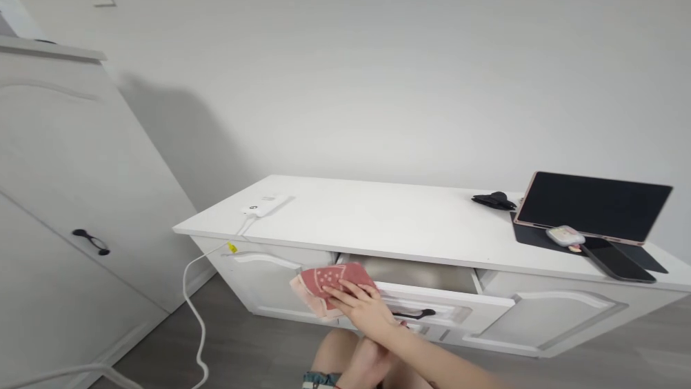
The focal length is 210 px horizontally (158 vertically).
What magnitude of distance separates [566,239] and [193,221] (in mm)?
944

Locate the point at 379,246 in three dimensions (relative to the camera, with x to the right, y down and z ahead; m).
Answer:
(0.079, 0.162, 0.483)

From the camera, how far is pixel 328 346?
456 mm

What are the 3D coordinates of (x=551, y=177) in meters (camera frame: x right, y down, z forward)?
(0.550, -0.063, 0.532)

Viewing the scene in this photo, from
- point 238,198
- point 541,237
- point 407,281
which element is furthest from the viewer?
point 238,198

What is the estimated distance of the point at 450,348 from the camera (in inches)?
29.36

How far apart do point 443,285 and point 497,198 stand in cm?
38.4

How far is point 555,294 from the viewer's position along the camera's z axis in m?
0.449

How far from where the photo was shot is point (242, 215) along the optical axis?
23.72 inches

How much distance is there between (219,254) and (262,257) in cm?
14.6

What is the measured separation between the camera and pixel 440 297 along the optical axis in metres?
0.381

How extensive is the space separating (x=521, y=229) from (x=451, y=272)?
241 mm

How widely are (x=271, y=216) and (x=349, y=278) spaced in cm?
31.5

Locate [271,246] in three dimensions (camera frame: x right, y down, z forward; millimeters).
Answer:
(-198, 184, 578)

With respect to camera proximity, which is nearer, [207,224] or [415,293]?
[415,293]

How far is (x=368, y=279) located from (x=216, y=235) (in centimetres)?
41.5

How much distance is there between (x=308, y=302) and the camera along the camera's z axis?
0.429m

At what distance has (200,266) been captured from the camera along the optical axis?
3.651ft

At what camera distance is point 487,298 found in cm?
35.9

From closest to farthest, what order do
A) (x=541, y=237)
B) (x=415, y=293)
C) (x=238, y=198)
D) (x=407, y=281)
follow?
(x=415, y=293)
(x=541, y=237)
(x=407, y=281)
(x=238, y=198)

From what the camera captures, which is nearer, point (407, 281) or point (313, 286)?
point (313, 286)

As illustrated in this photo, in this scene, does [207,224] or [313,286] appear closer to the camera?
[313,286]

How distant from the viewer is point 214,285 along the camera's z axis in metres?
1.127
